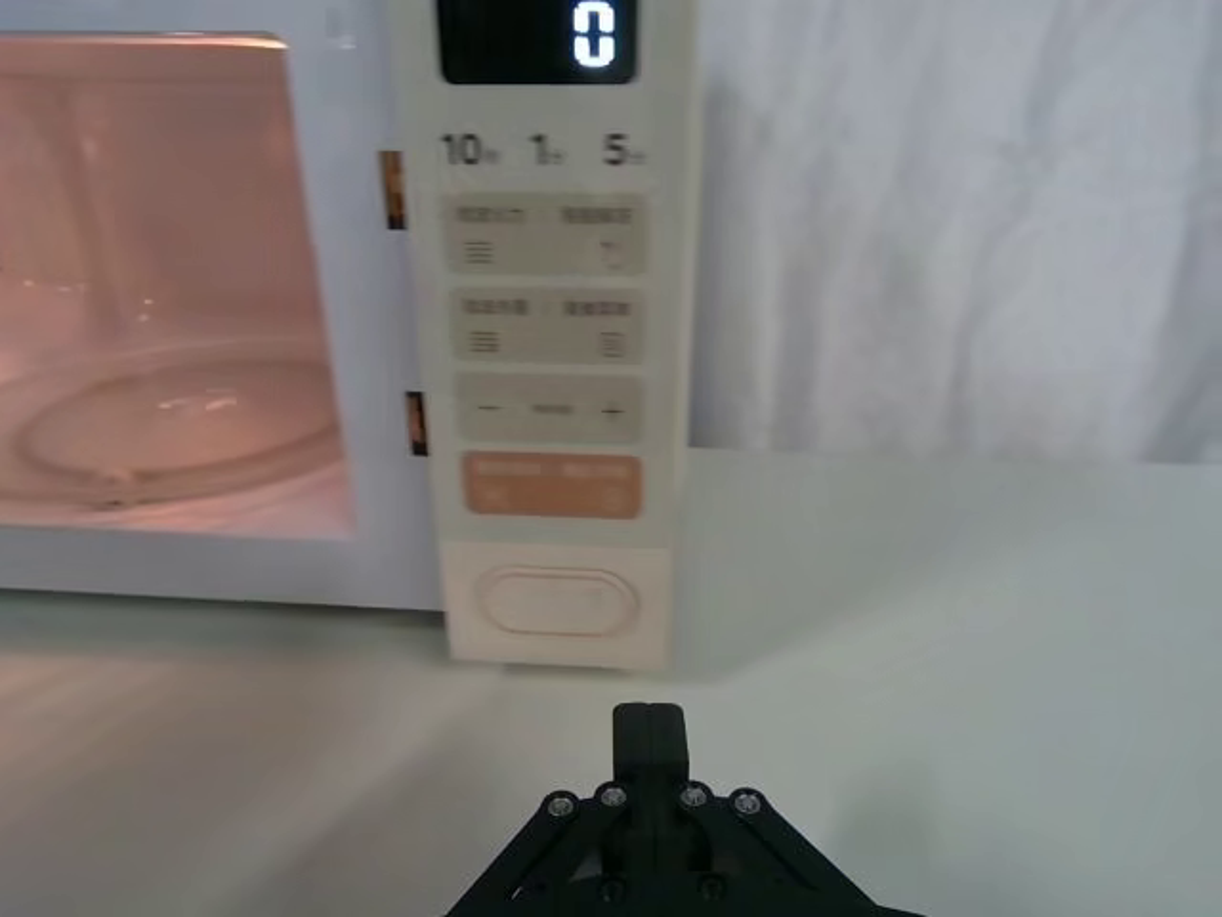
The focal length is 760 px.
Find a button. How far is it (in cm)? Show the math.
Location: (524, 600)
Edge pixels: (477, 599), (637, 606)
Span in the image = sqrt((637 - 477)^2 + (606 - 599)^2) = 160 px
Real span ≈ 5.7 cm
Distance from the camera = focal length * real span / span in the image = 760 * 5.7 / 160 = 27.1 cm
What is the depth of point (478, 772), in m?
0.249
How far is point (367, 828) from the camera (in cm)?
22.9
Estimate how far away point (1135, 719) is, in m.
0.275
